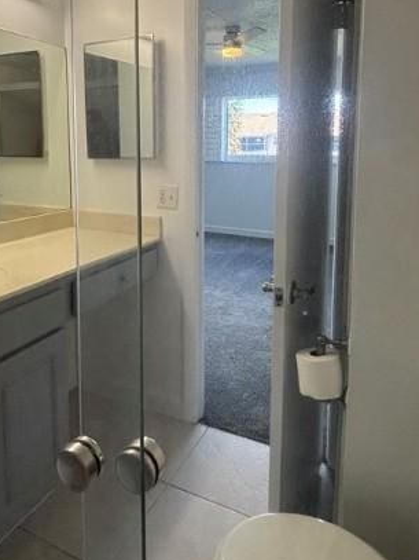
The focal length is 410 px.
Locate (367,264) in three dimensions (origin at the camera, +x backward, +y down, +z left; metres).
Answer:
(-1.00, -0.05, -0.37)

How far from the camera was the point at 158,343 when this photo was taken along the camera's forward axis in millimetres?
1713

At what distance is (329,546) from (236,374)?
1.44 meters

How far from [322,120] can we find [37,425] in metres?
1.41

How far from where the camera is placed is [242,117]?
1.90 metres

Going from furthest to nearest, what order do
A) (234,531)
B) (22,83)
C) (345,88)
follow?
(22,83)
(345,88)
(234,531)

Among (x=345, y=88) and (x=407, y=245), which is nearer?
(x=407, y=245)

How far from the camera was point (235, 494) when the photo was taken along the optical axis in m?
1.73

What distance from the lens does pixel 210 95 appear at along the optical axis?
174 centimetres

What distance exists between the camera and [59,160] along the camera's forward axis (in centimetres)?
182

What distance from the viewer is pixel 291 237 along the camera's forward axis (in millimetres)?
1204

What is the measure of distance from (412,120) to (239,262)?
2356 mm

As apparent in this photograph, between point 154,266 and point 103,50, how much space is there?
1.22 metres

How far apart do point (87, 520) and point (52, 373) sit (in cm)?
79

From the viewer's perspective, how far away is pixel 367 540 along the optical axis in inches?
47.5

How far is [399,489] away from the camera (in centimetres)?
114

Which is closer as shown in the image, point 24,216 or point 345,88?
point 345,88

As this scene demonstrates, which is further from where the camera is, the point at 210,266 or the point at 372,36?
the point at 210,266

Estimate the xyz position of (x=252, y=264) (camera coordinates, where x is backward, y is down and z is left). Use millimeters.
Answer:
(-3239, -158, -320)

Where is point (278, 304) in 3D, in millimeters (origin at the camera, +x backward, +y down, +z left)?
(-1239, 53, -194)

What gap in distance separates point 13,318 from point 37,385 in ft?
0.99

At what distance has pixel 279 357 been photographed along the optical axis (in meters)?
1.28

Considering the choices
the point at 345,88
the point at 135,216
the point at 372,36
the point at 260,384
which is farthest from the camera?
the point at 260,384
